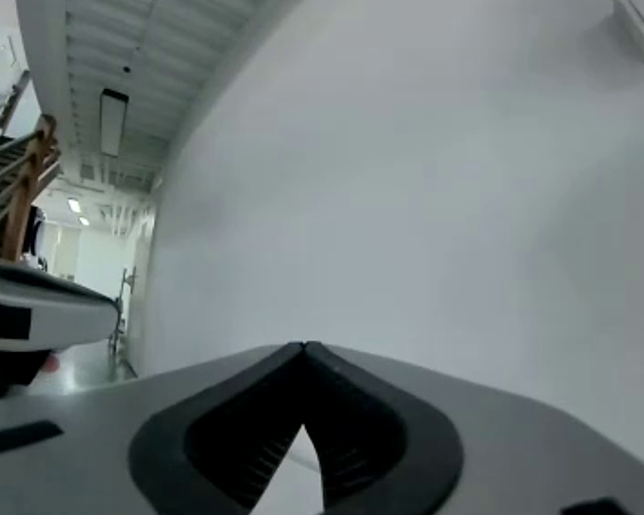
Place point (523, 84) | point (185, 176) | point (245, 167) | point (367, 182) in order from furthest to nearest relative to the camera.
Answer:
1. point (185, 176)
2. point (245, 167)
3. point (367, 182)
4. point (523, 84)

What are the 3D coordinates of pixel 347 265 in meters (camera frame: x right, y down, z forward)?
(0.042, 0.014, 0.458)

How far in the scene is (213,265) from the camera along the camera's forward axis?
0.96 meters

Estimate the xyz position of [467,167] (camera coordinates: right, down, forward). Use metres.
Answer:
(0.182, -0.107, 0.307)

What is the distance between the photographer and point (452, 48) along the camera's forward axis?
31.2cm

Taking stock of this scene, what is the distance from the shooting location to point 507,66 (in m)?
0.26

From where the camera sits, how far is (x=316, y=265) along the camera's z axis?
0.52 m

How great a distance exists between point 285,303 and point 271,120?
532mm

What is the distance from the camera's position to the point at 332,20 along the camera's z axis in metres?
0.55

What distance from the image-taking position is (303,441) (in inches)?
18.74

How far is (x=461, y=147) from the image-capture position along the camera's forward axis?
0.31 meters

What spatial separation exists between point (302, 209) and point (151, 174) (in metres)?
3.71

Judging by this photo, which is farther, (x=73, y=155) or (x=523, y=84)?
(x=73, y=155)

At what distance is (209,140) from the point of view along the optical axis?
4.155 feet

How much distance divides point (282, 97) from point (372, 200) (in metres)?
0.50

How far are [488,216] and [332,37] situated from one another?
575 millimetres

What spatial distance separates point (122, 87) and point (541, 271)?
272.7 cm

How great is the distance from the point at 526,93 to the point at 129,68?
237.8cm

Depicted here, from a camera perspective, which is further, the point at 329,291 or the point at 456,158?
the point at 329,291

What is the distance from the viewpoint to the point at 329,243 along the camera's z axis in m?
0.50

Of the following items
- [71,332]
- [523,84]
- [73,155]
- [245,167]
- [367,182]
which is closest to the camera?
[71,332]

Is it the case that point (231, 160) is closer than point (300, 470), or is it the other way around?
point (300, 470)

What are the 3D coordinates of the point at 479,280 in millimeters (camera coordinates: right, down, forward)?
(179, 29, 293)
